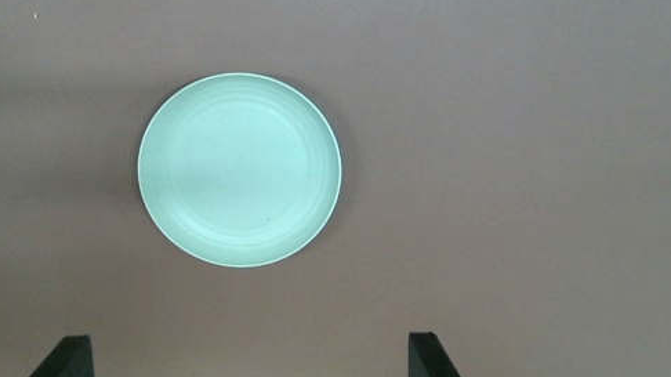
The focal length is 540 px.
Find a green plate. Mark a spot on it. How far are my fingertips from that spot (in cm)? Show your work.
Where the fingertips would meet: pixel (251, 344), depth ~ 16.4 cm
Green plate: pixel (238, 153), depth ~ 60.1 cm
Forward = object depth - fingertip depth = 60.1 - 16.4 = 43.7 cm
Right of the fingertips ~ -4.3 cm
Down from the fingertips ~ -5.5 cm
Distance = sqrt(forward**2 + right**2 + down**2) = sqrt(43.7**2 + (-4.3)**2 + (-5.5)**2) = 44.3 cm
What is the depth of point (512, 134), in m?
0.603
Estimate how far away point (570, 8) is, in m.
0.568
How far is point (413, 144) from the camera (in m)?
0.605
